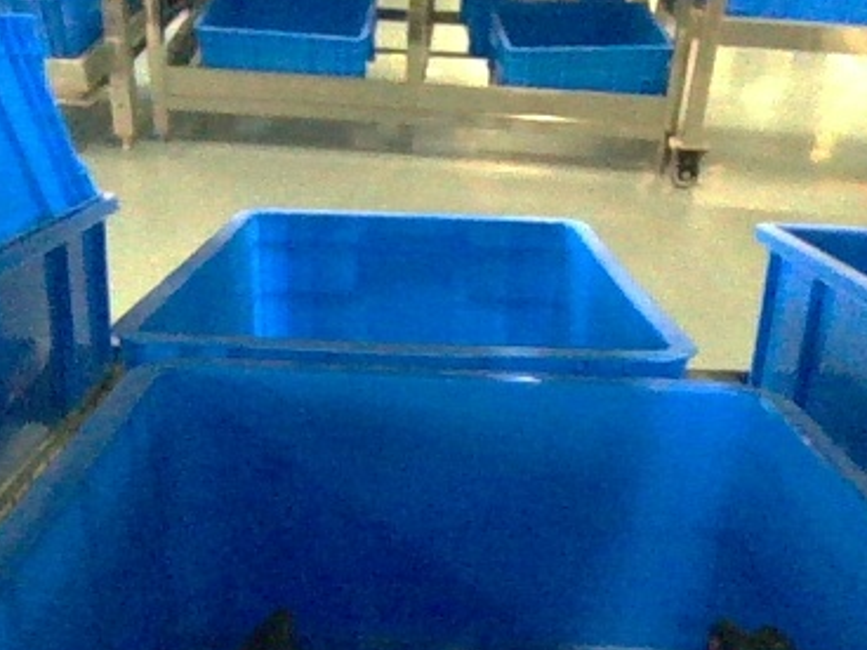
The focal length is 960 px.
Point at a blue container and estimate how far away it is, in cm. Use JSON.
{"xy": [345, 288], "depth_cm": 90.9}
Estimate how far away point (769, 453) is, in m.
0.45
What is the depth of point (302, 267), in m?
0.90
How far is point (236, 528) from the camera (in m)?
0.50
